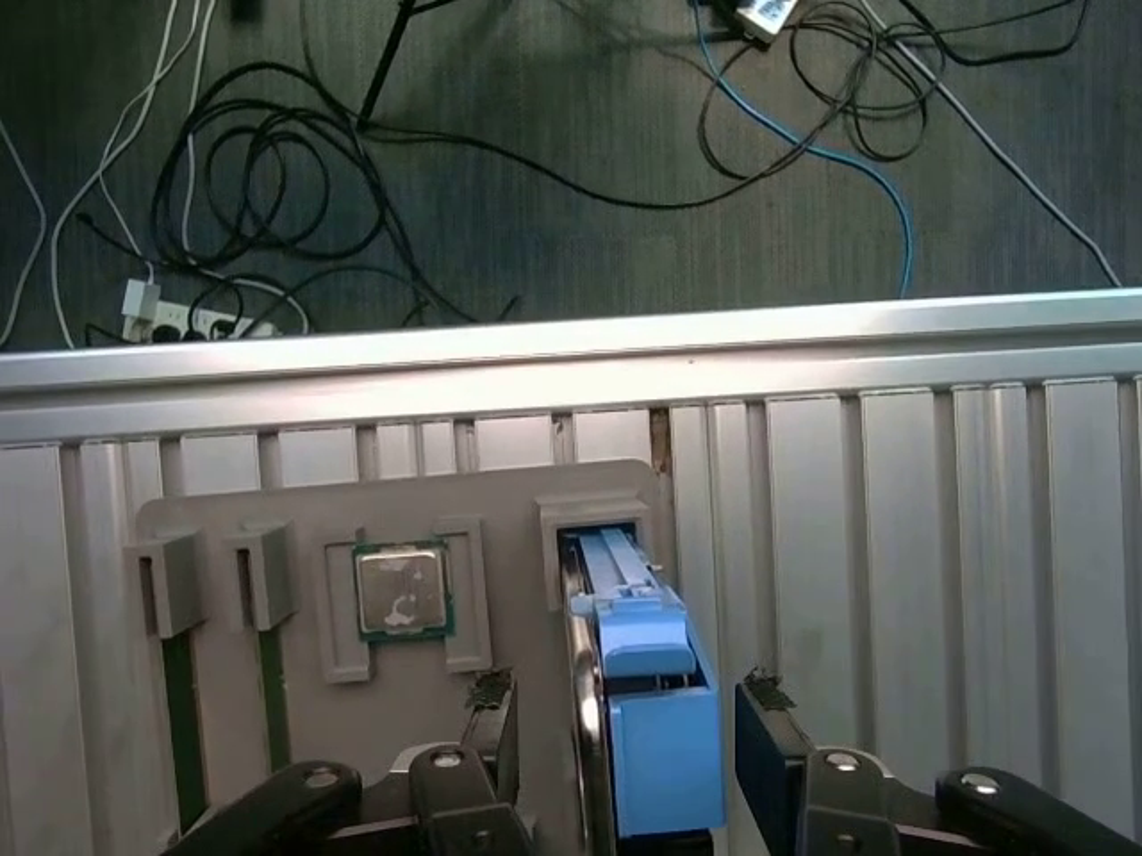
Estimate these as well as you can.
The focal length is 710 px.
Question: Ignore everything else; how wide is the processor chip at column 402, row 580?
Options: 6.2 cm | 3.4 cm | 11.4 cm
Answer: 3.4 cm

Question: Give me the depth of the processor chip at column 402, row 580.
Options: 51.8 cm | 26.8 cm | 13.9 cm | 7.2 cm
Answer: 26.8 cm

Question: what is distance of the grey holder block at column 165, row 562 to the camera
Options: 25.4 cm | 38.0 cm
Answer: 25.4 cm

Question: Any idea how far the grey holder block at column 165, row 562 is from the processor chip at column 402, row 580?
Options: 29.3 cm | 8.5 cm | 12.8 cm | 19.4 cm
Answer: 8.5 cm

